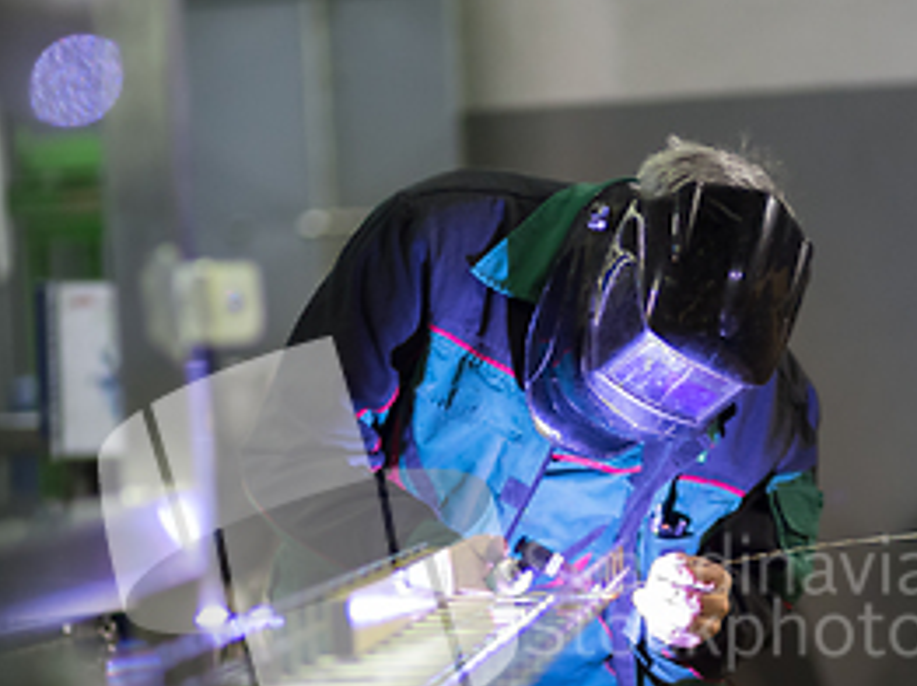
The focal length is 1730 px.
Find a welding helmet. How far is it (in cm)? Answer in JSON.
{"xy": [663, 316], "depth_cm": 174.3}
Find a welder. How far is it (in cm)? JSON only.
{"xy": [593, 425], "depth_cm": 197.0}
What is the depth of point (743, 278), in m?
1.726
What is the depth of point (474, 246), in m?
2.080
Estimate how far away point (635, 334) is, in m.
1.788
